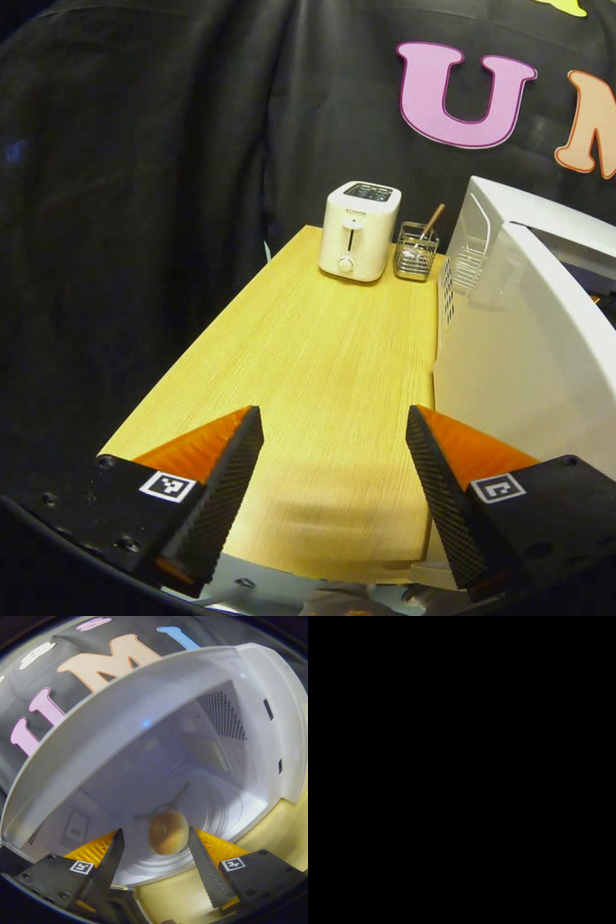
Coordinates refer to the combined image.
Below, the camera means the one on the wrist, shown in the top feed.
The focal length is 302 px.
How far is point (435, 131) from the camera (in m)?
0.589
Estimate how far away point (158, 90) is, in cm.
32.2
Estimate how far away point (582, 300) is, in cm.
14.5
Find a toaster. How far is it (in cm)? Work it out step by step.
Location: (358, 229)
Edge pixels: (323, 223), (390, 238)
Size in the image = √((390 - 323)² + (238 - 223)²) = 69 px
Actual size ≈ 12.0 cm
Depth = focal length × actual size / size in the image = 302 × 12.0 / 69 = 52.5 cm
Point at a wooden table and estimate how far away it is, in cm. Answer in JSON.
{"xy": [319, 351], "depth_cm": 39.3}
